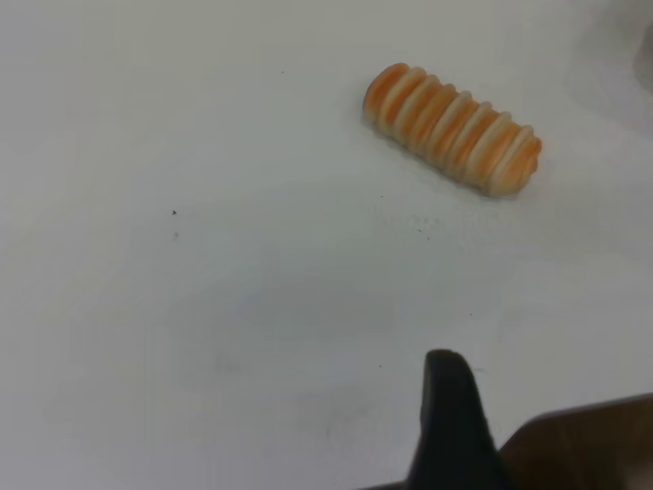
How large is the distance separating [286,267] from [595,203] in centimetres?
23.0

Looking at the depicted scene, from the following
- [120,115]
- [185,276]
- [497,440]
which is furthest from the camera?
[120,115]

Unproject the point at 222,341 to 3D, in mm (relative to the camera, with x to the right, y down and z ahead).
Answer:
(-73, 59, 412)

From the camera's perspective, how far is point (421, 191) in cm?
46.9

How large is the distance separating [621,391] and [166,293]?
0.301 meters

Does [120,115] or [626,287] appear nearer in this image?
[626,287]

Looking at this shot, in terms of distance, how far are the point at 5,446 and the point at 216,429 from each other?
0.421 ft

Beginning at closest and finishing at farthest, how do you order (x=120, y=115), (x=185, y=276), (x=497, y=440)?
(x=497, y=440)
(x=185, y=276)
(x=120, y=115)

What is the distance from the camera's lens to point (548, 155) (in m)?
0.483

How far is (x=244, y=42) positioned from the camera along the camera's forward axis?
55.3cm

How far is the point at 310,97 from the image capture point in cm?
51.9

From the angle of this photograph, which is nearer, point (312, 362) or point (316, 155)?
point (312, 362)

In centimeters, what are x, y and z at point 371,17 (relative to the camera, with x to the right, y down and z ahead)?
(3.5, -20.9, 56.2)

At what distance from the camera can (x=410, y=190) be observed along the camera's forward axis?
0.470m

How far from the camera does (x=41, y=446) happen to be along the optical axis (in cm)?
38.2

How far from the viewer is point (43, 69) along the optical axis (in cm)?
54.5

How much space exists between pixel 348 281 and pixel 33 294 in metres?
0.219

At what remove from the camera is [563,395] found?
38.7 cm

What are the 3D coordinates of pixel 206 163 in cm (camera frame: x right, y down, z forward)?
(-9.9, -6.9, 48.8)

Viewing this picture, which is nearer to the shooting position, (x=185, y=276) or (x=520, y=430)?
(x=520, y=430)

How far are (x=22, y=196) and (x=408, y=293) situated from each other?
301 millimetres

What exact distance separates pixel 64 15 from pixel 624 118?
1.621 feet

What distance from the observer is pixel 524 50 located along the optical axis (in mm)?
538
